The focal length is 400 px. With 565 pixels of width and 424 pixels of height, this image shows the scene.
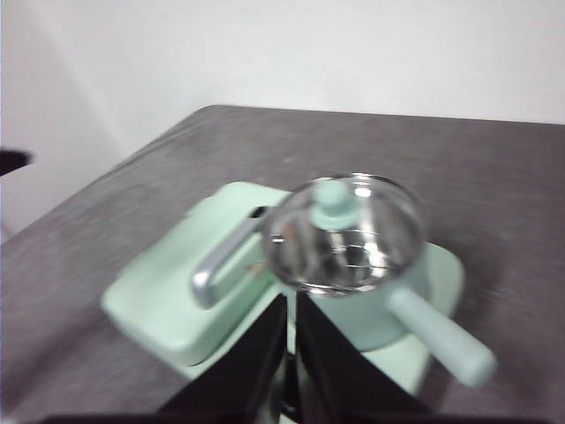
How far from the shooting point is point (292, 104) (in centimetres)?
95.5

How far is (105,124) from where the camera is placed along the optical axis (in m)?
1.545

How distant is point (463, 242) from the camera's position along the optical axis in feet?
1.679

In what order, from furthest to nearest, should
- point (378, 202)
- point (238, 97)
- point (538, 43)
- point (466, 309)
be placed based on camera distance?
point (238, 97), point (538, 43), point (466, 309), point (378, 202)

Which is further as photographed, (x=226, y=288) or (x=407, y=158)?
(x=407, y=158)

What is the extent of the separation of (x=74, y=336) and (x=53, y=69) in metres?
1.156

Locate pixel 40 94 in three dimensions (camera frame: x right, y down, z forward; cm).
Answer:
(-84.2, -39.1, 134.9)

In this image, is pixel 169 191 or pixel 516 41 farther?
pixel 169 191

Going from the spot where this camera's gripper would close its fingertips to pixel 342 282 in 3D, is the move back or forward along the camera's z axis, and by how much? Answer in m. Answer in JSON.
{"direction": "forward", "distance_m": 0.241}

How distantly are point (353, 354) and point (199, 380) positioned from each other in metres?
0.032

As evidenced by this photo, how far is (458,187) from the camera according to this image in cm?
59.5

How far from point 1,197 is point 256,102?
0.974m

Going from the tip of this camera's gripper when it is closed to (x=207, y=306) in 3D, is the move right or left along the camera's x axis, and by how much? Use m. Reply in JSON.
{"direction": "left", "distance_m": 0.085}

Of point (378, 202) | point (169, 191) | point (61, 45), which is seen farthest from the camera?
point (61, 45)

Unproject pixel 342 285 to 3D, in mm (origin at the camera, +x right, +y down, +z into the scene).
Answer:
(44, 62, 326)

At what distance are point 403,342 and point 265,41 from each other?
72.7 centimetres

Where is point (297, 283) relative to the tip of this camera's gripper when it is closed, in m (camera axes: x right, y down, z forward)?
(0.005, 0.033, 0.219)

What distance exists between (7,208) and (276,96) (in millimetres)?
1057

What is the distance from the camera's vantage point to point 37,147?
4.558 feet

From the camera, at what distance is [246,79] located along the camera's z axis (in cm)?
98.4

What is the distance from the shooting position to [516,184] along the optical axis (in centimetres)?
56.9

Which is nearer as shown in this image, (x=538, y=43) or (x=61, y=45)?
(x=538, y=43)

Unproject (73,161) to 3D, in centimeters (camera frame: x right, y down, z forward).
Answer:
(-80.5, -18.5, 149.3)

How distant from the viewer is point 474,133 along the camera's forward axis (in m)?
0.691

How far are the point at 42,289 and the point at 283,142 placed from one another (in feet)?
1.680

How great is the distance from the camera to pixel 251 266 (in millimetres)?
443

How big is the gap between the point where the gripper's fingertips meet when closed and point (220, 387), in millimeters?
52
